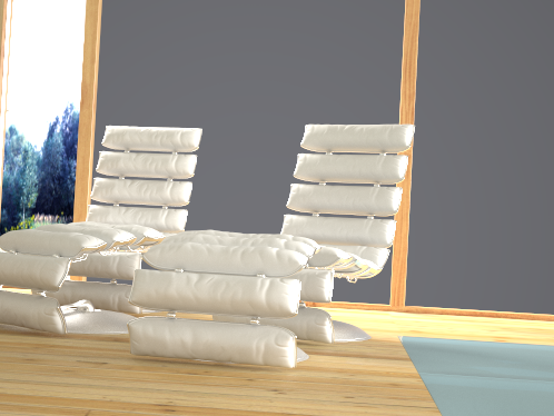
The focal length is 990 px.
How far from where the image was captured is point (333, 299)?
5724mm

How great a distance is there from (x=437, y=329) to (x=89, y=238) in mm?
1861

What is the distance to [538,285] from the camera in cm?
566

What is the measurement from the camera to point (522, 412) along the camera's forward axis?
2.72 meters

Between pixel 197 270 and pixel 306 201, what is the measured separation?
4.59ft

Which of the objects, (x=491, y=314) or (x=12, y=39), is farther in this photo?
(x=12, y=39)

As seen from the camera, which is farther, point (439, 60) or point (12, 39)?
point (12, 39)

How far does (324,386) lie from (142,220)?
96.3 inches

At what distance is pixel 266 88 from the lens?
18.9 feet

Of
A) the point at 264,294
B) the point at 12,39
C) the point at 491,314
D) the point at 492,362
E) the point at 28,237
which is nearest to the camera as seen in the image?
the point at 264,294

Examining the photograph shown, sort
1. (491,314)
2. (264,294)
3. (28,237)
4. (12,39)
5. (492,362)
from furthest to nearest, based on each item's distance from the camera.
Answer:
(12,39) > (491,314) > (28,237) > (492,362) > (264,294)

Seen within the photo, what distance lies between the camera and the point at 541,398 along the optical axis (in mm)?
2964

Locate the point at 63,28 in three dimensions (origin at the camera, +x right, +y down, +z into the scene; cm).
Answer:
(-679, -573, 3120)

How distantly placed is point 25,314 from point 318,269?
3.80ft

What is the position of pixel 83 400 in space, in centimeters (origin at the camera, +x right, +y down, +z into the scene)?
(-50, 49, 252)

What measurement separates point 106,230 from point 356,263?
1.03 m

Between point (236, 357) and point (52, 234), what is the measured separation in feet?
3.71

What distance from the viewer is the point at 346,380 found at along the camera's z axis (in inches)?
122

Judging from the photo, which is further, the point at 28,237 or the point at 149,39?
the point at 149,39

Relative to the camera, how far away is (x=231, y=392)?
2.78 meters

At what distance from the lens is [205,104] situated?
19.0 feet

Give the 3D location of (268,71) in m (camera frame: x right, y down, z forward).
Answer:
(-0.05, -0.80, 5.77)

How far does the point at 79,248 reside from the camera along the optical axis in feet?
12.4
